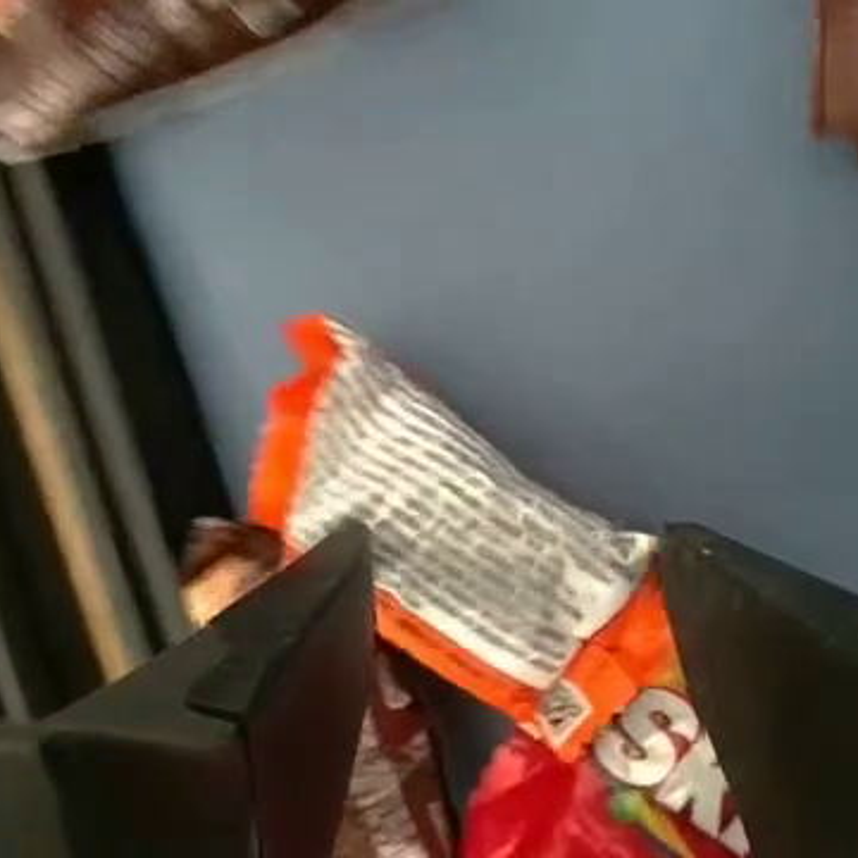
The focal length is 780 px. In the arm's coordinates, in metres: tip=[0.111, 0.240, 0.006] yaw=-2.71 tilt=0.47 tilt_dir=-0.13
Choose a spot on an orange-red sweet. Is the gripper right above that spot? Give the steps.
Orange-red sweet: pixel (389, 477)
Going straight down, the gripper lands at: (515, 571)
Error right in the image ≈ -0.016 m
Error up in the image ≈ 0.013 m
Image right, in the arm's axes = (cos(yaw), sin(yaw)) = (cos(-2.71), sin(-2.71)) = (-0.908, -0.418)
Image up, in the arm's axes = (-sin(yaw), cos(yaw)) = (0.418, -0.908)
Move = error right × image right + error up × image up = -0.016 × (-0.908, -0.418) + 0.013 × (0.418, -0.908) = (0.020, -0.005) m
Target = tip + move = (0.111, 0.240) + (0.020, -0.005) = (0.131, 0.235) m
Length of the move = √(0.020² + (-0.005)²) = 0.021 m
Lined up (within 0.02 m)? 0.021 ≥ 0.02, so no
